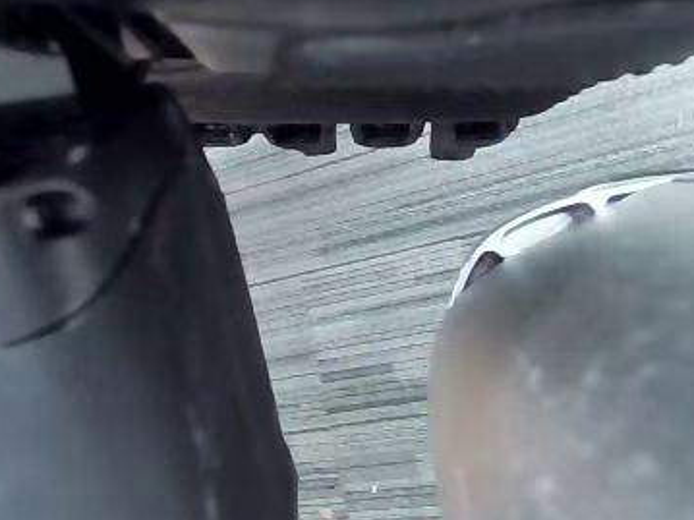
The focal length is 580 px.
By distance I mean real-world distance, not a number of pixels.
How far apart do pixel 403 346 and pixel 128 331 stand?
2.107 ft

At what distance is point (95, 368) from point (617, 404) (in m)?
0.126

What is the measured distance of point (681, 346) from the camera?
0.474 ft

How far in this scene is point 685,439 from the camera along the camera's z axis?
0.419 feet

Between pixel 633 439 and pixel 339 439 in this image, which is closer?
pixel 633 439

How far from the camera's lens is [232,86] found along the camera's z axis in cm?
6.3

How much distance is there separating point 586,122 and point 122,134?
2.026 ft

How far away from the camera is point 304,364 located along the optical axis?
2.370 ft

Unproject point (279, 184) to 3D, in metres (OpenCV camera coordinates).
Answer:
(-0.084, -0.093, 0.720)

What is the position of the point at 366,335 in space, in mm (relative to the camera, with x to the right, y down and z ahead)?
(22, 89, 693)

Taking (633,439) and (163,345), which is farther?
(633,439)

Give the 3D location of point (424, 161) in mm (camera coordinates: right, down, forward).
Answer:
(85, -110, 659)

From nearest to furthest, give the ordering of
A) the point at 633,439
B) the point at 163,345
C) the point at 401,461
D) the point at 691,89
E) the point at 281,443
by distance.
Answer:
1. the point at 163,345
2. the point at 281,443
3. the point at 633,439
4. the point at 691,89
5. the point at 401,461

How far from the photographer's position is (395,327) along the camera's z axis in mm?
681

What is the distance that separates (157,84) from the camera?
0.061 meters

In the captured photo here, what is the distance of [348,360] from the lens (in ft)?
2.302

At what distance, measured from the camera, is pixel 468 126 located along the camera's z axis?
10.5 cm

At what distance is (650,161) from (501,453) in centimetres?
51.8

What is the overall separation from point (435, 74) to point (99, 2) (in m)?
0.032

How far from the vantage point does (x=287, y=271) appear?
0.722m

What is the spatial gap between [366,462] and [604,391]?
599mm

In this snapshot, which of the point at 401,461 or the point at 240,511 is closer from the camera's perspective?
the point at 240,511

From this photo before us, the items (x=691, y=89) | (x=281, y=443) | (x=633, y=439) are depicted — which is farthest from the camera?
(x=691, y=89)
